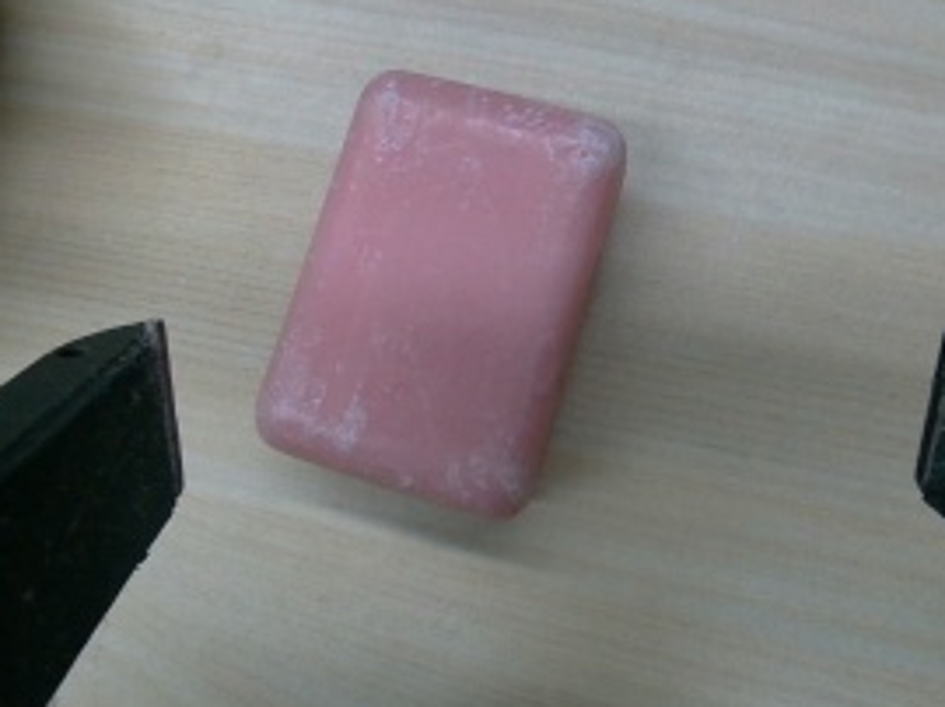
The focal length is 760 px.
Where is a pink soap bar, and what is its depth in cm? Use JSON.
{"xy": [411, 397], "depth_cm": 13.3}
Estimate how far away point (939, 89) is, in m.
0.160
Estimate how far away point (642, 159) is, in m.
0.166
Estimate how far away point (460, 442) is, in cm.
13.1
